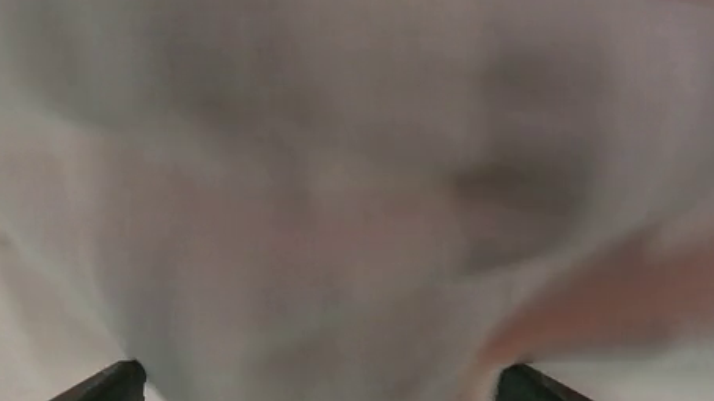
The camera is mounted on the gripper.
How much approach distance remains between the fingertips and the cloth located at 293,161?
1.9 centimeters.

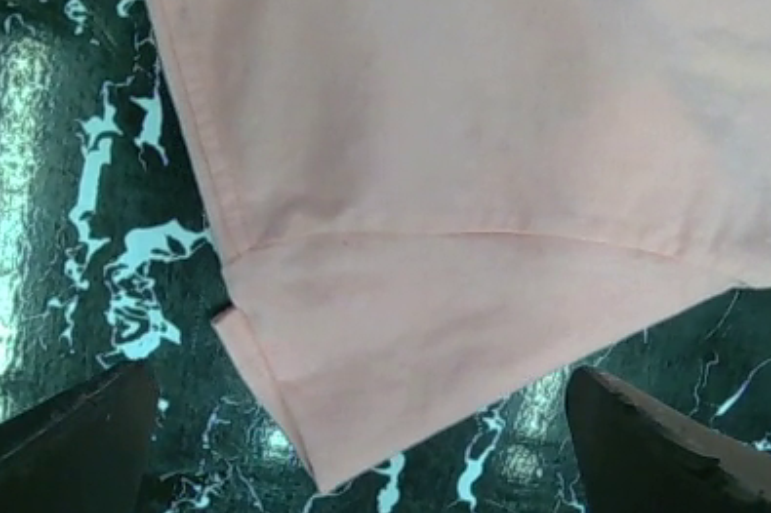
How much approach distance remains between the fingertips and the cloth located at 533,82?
14.2 centimeters.

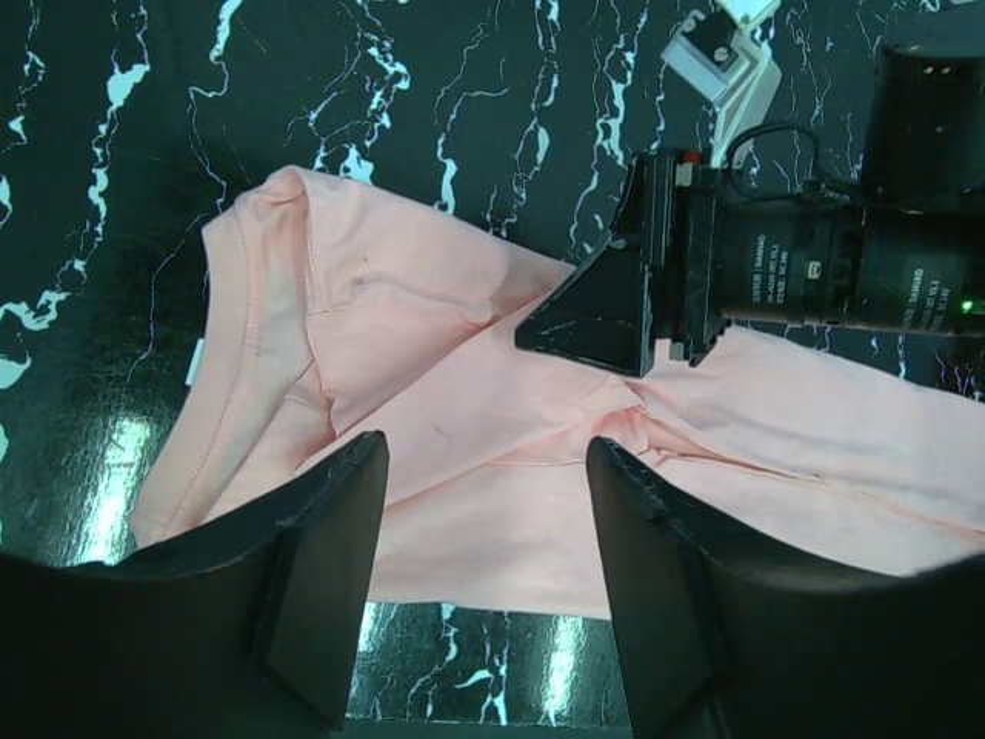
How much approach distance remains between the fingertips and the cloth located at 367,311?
15.7 centimeters.

